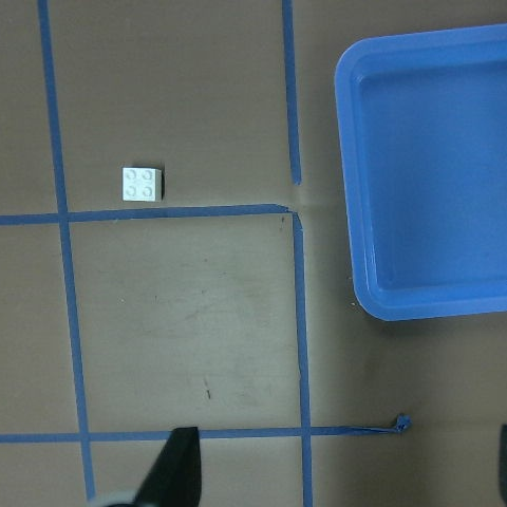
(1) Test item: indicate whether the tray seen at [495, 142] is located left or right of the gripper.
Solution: right
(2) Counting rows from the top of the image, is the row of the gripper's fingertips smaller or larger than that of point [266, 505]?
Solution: smaller
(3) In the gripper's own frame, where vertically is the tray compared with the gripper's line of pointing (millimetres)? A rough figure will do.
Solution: up by 132
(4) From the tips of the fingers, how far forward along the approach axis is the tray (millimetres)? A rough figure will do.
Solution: 343
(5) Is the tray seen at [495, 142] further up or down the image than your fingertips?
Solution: up
